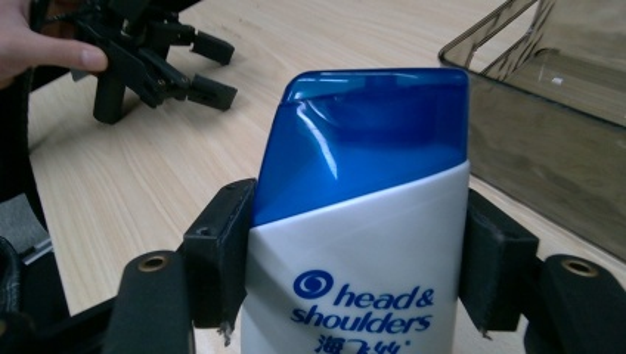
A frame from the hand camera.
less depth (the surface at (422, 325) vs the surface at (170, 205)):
the surface at (422, 325)
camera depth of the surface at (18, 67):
10 inches
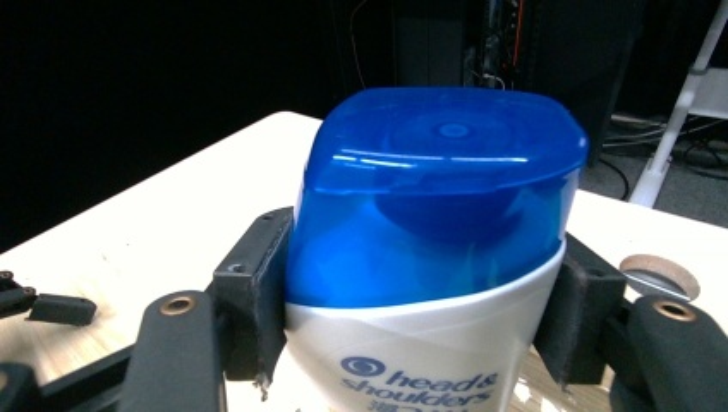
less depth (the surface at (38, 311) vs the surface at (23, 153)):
the surface at (38, 311)
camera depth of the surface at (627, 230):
13 inches
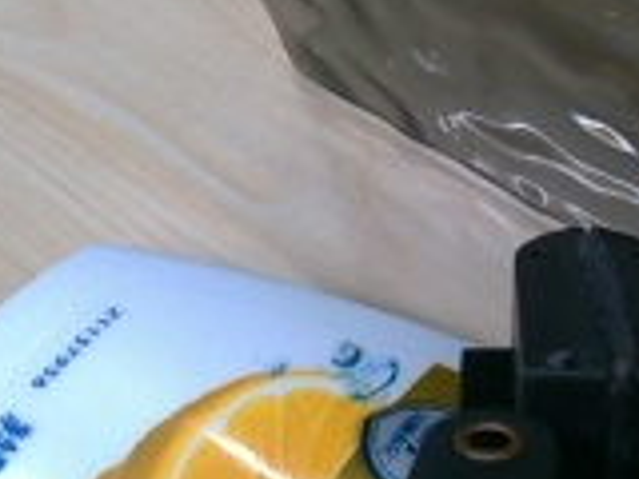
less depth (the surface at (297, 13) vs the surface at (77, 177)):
the surface at (297, 13)
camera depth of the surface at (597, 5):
4 inches
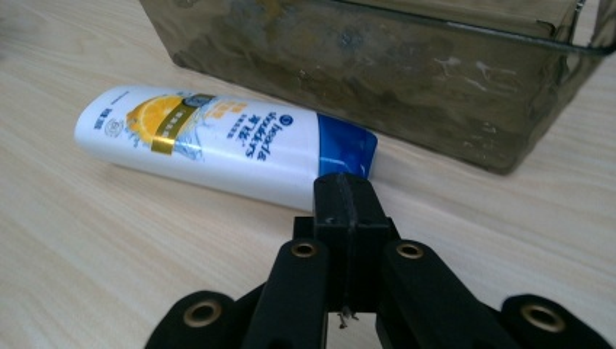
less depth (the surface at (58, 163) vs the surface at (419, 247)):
the surface at (419, 247)
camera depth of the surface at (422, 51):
5 inches
